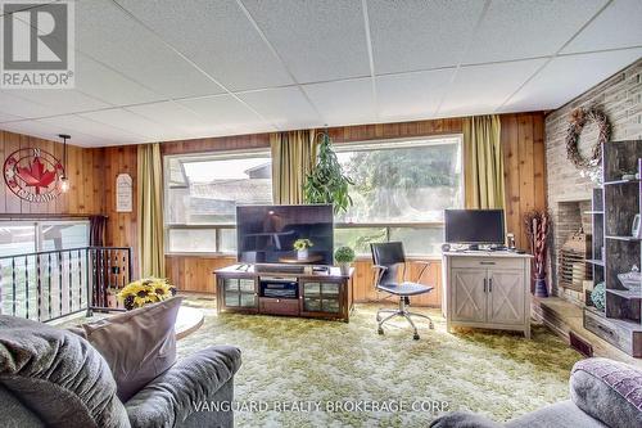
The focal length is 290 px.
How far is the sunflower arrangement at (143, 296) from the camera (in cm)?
199.7
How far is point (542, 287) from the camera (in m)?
3.44
